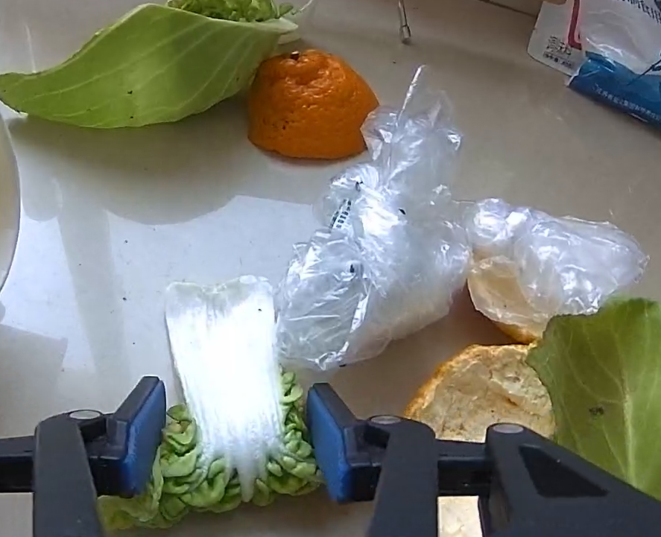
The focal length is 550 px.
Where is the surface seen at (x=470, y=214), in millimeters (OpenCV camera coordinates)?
(55, -21, 213)

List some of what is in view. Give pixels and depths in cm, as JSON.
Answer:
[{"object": "cabbage stalk", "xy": [234, 350], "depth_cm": 16.6}]

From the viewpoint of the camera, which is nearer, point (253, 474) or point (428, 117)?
point (253, 474)

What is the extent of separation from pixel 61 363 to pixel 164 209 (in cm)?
7.6

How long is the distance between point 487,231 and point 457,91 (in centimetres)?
14.8

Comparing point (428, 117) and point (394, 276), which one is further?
point (428, 117)

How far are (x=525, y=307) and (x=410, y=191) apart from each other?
5.8cm

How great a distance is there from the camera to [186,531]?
14.1 centimetres

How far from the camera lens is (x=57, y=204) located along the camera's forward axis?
7.96 inches

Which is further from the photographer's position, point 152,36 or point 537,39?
point 537,39

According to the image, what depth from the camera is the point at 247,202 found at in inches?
8.80

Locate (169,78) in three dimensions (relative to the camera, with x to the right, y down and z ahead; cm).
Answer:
(-6.3, -7.7, 20.9)

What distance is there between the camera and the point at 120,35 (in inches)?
7.54

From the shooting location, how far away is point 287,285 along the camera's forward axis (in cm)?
17.1

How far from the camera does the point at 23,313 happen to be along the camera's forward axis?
170 millimetres

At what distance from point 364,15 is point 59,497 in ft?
1.196

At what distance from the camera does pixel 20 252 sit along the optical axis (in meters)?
0.185

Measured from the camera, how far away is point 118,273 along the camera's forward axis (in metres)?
0.189
